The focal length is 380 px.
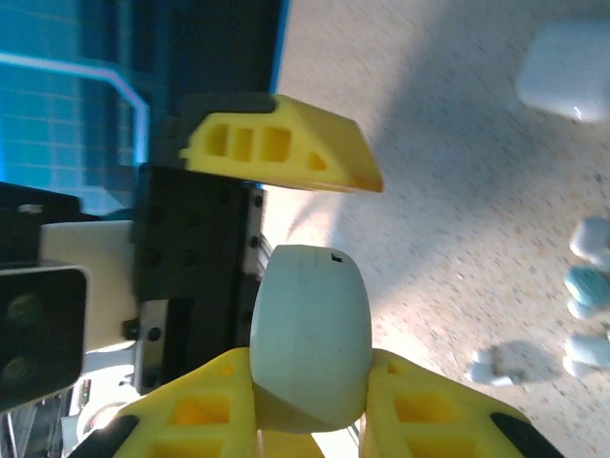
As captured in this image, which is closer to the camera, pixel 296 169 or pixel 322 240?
pixel 296 169

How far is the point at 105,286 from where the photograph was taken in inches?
5.79

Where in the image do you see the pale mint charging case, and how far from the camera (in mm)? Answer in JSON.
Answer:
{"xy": [310, 326], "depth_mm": 77}

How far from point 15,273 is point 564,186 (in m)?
0.249

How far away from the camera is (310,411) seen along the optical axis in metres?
0.076

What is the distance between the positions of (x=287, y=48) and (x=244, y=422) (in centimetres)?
62.1

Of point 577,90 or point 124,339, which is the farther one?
point 577,90

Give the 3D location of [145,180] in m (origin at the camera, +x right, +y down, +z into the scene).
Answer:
(-0.061, -0.018, 0.145)

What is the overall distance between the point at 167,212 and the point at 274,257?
0.239 ft

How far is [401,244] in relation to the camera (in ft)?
1.098

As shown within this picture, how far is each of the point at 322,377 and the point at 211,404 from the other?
2.2cm

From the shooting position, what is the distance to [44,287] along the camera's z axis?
0.113 meters

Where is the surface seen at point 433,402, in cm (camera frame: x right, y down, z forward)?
(2.3, 3.2, 6.9)

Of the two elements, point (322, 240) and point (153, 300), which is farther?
point (322, 240)

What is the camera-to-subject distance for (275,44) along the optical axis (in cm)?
66.6

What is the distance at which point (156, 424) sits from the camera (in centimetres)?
6.0

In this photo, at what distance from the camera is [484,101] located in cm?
25.6

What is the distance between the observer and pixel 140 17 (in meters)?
0.579
